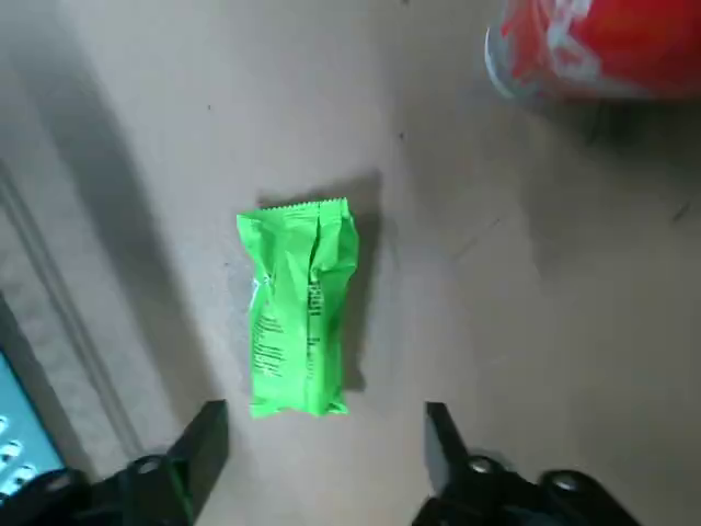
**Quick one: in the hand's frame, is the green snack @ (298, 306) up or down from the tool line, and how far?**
3.0 centimeters up

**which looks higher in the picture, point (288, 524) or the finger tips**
the finger tips

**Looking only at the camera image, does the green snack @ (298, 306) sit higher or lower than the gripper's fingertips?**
higher

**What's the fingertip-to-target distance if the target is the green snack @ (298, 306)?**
about 5.7 centimeters

